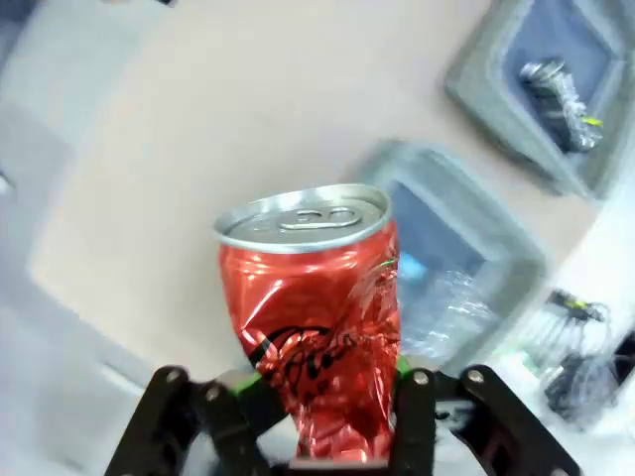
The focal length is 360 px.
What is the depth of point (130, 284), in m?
0.37
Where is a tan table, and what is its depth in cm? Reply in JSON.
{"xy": [249, 130], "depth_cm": 33.8}
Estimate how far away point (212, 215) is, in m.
0.36
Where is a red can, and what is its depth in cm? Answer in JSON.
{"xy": [316, 317], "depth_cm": 9.9}
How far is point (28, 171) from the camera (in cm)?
32.2
